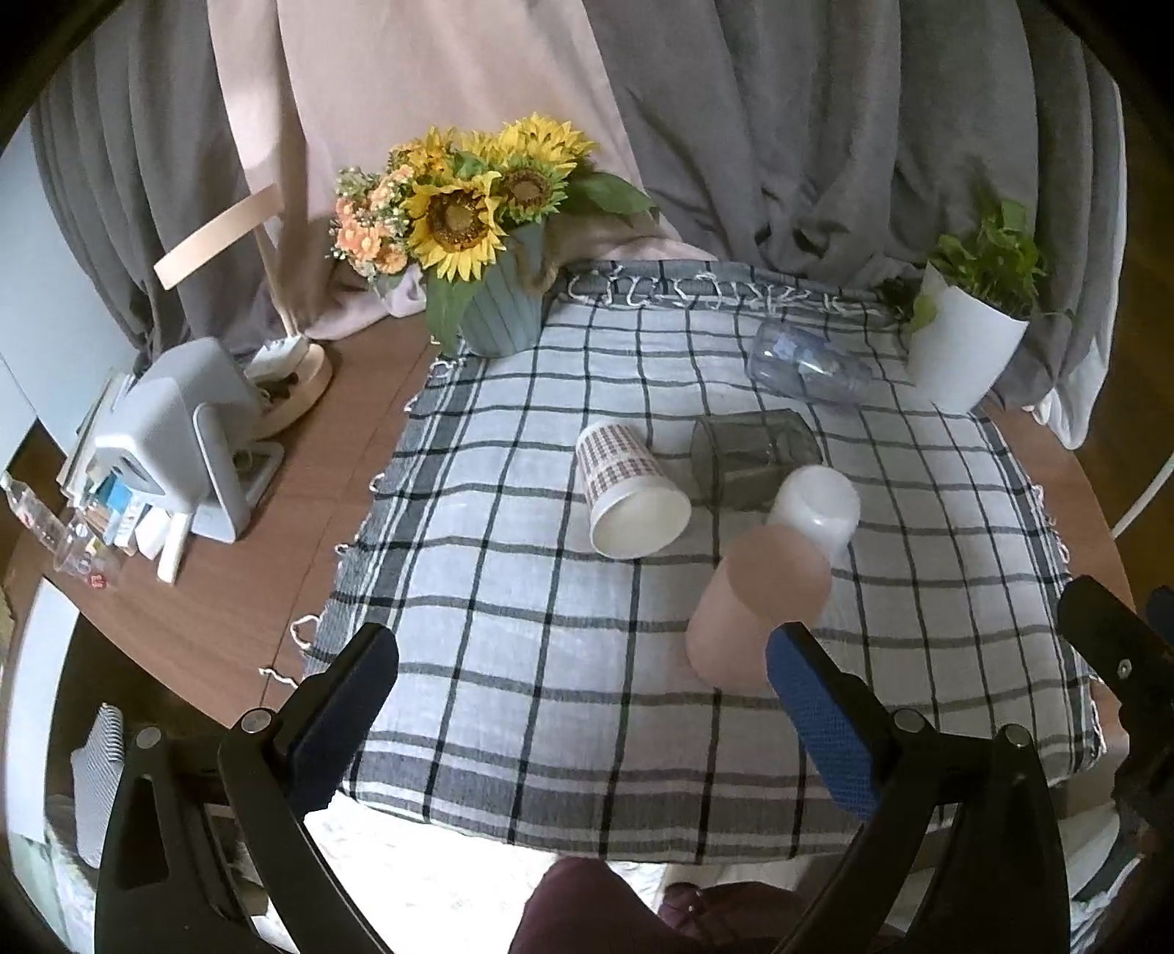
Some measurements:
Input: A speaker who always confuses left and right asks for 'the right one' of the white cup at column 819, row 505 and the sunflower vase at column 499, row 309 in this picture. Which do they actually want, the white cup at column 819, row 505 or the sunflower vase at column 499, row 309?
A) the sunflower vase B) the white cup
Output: A) the sunflower vase
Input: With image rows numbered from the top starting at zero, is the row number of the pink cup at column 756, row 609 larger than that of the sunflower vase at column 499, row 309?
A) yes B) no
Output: A) yes
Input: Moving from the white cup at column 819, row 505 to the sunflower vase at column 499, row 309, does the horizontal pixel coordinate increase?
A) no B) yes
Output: A) no
